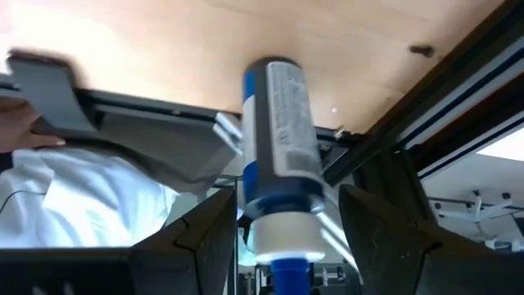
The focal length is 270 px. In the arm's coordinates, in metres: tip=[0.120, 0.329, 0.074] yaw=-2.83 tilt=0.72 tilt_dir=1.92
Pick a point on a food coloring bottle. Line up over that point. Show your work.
Food coloring bottle: at (278, 140)
Where the gripper would land: (278, 66)
Offset right in the picture ≈ -0.004 m
Offset up in the picture ≈ 0.011 m, ignoring height (the point only appears below the landing spot because of the viewpoint)
Picture right, in the arm's axes = (cos(yaw), sin(yaw)) = (cos(-2.83), sin(-2.83)) = (-0.952, -0.307)
Picture up, in the arm's axes = (-sin(yaw), cos(yaw)) = (0.307, -0.952)
Move = offset right × picture right + offset up × picture up = -0.004 × (-0.952, -0.307) + 0.011 × (0.307, -0.952) = (0.007, -0.009) m
Target = tip + move = (0.120, 0.329) + (0.007, -0.009) = (0.127, 0.320) m
Length of the move = √(0.007² + (-0.009)²) = 0.011 m
Lined up before moving (within 0.02 m)? 0.011 < 0.02, so yes
